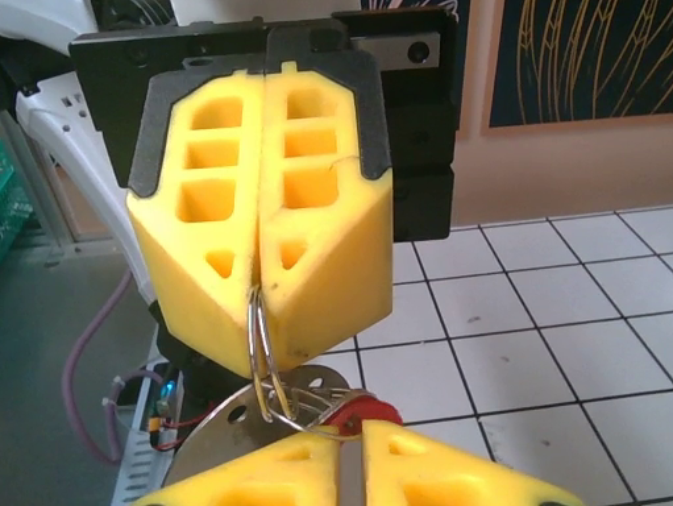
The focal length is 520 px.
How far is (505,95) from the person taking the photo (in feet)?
2.33

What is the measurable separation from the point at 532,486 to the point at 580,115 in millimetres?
777

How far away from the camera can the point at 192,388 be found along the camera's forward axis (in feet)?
1.58

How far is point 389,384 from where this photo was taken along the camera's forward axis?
0.52 m

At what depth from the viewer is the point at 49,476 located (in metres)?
0.46

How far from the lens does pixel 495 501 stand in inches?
2.53

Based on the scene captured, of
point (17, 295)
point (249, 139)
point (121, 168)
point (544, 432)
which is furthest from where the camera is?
point (17, 295)

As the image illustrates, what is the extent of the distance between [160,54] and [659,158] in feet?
2.80

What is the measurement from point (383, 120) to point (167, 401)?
0.46m

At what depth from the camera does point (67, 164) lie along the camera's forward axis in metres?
0.42

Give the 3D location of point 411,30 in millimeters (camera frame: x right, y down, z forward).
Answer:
(21, -61, 144)

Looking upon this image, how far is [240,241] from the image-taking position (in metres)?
0.09

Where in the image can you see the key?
(235, 431)

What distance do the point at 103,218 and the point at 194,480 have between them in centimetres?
40.1

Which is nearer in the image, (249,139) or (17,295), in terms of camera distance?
(249,139)

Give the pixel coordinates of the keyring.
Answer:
(261, 352)

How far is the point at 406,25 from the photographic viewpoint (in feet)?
0.47

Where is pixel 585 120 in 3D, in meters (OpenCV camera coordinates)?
(0.357, -0.190, 0.741)

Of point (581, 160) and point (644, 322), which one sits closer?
point (644, 322)
